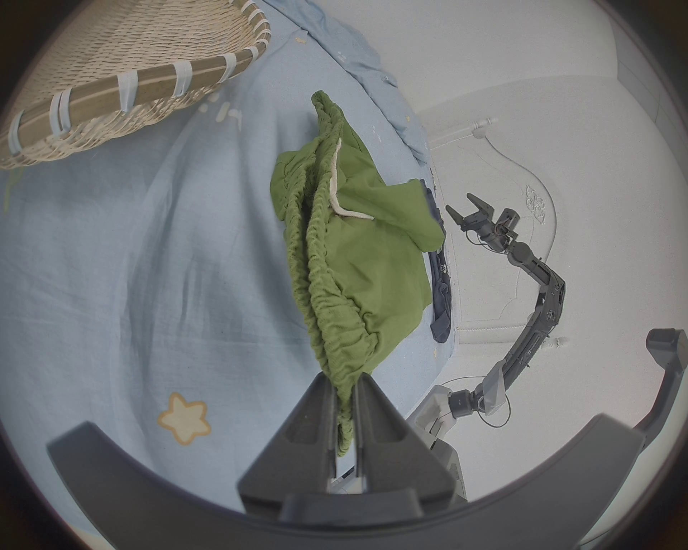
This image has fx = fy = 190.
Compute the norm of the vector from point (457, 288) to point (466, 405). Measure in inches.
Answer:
25 inches
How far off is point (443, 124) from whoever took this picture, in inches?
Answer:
44 inches
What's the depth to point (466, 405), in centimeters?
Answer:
42 centimeters
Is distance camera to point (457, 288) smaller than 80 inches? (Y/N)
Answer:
Y
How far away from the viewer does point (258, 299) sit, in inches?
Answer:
5 inches
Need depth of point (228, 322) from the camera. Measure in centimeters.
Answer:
12 centimeters
